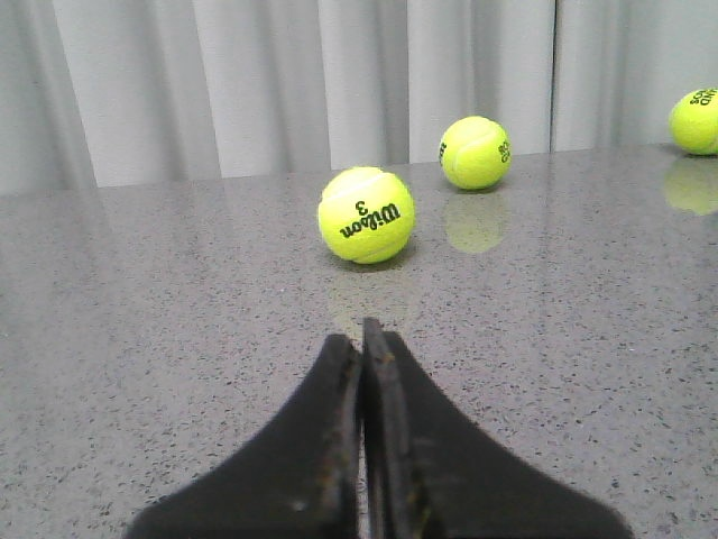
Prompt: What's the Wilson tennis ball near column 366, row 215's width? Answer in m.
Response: 0.068 m.

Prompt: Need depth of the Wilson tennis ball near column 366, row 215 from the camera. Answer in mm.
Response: 372 mm.

